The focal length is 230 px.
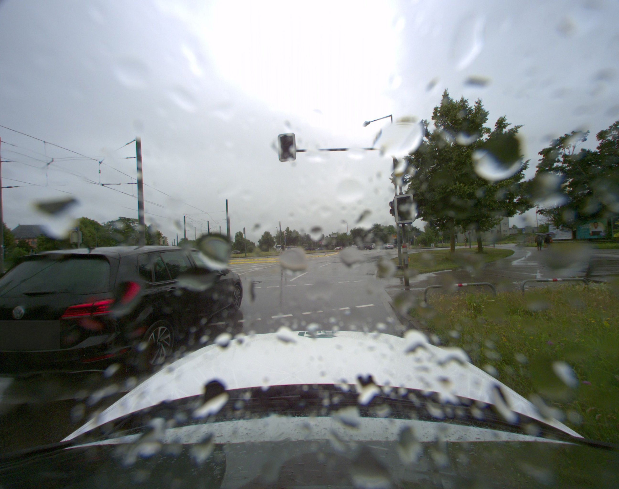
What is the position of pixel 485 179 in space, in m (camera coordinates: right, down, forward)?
(10.86, -3.94, 14.64)

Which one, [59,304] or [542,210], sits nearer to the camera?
[59,304]

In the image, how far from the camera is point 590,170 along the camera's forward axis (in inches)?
1299

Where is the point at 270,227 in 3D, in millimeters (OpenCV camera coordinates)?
(-3817, -1379, 20575)

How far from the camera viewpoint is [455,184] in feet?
46.3

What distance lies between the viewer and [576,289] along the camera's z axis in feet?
15.9

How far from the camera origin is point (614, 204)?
29.4 meters

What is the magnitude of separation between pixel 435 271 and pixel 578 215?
3835cm

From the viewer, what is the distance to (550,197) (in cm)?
3660

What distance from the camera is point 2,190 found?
46.4 feet

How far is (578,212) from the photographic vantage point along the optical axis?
31.7 meters

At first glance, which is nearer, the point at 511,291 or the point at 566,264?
the point at 511,291

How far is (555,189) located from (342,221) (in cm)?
3271

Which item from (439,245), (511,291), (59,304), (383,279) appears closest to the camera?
(59,304)

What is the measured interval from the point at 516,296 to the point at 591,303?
3.29 ft

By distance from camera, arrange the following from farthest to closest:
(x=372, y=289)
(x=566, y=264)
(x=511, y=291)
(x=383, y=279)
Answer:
(x=566, y=264) → (x=383, y=279) → (x=372, y=289) → (x=511, y=291)

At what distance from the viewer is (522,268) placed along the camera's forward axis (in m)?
10.7

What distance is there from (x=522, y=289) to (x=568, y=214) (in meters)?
43.5

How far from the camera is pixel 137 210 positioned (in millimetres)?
14042

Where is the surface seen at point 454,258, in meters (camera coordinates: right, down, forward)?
(10.32, 1.14, 17.02)

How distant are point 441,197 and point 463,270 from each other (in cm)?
525

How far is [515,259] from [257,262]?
63.9 feet

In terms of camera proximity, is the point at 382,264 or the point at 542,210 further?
the point at 542,210
